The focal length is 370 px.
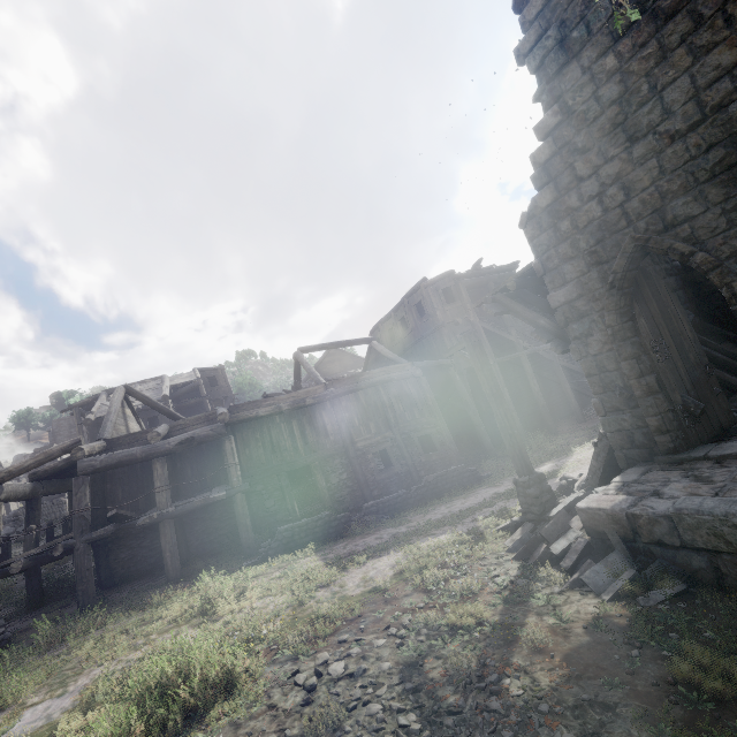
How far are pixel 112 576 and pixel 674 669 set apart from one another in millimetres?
15788

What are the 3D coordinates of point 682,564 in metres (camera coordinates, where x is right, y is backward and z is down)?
(4.42, -5.20, 2.77)

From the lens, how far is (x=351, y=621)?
21.1 ft

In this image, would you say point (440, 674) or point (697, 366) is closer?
point (440, 674)

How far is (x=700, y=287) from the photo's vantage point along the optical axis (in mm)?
10430

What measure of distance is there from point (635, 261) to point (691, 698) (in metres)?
6.51

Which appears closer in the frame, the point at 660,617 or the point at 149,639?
the point at 660,617

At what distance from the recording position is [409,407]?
18.2 m

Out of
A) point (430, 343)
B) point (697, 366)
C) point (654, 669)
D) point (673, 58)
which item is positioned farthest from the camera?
point (430, 343)

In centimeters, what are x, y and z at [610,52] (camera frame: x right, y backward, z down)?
(422, -642, -551)

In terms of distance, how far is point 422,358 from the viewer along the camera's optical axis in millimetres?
23156

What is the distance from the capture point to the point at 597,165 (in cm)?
700

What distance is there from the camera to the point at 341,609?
22.0 feet

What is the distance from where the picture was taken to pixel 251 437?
51.4 feet

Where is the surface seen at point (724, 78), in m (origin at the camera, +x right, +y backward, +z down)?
(5.18, -5.36, -4.21)

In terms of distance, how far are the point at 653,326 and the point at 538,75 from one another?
561 cm

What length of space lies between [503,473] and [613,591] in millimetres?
9076

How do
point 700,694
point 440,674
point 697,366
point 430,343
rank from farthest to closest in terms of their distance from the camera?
point 430,343 > point 697,366 > point 440,674 > point 700,694

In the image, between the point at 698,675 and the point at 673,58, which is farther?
the point at 673,58

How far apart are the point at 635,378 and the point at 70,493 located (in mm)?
21903

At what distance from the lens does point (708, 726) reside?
316cm

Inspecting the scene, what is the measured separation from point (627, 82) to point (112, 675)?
13498 millimetres

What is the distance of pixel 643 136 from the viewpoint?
6.31 metres
